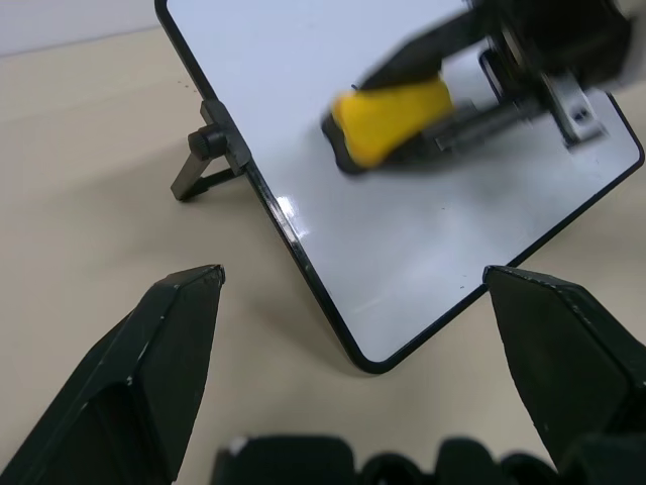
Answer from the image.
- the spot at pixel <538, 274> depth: 9.2 centimeters
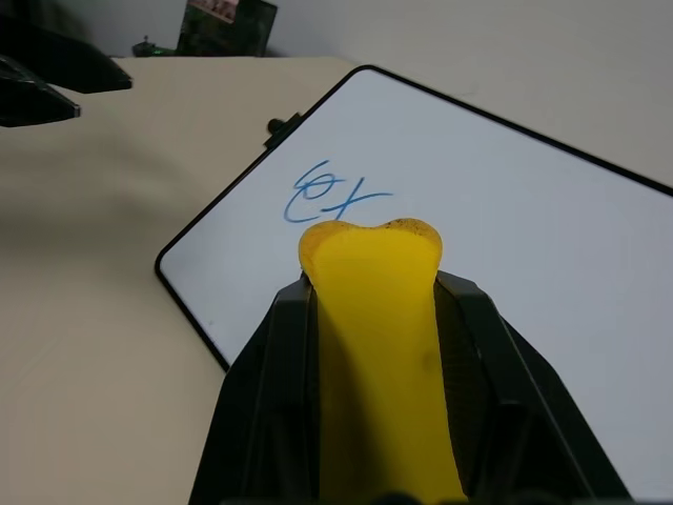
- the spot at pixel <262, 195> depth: 26.0 centimeters
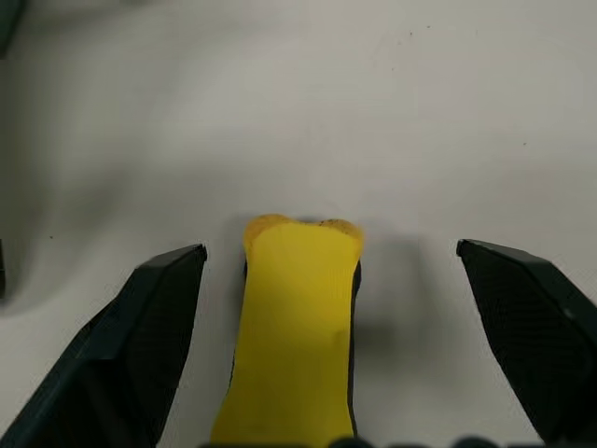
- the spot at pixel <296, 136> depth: 15.4 centimeters
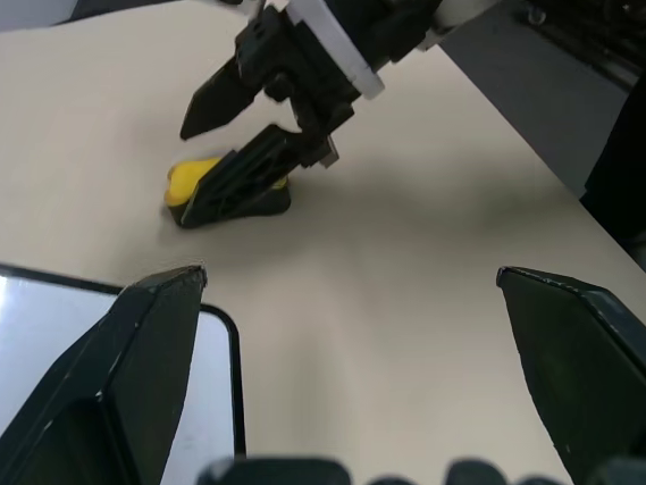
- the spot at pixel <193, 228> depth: 25.9 centimeters
